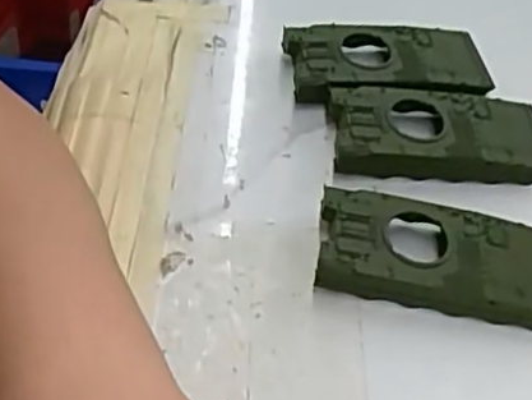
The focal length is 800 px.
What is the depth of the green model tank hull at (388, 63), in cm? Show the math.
Endpoints: (294, 65), (481, 55)
Actual size ≈ 10.0 cm
Apparent size = √((481 − 294)² + (65 − 55)²) = 187 px
Distance from the camera = focal length × actual size / apparent size = 800 × 10.0 / 187 = 42.8 cm
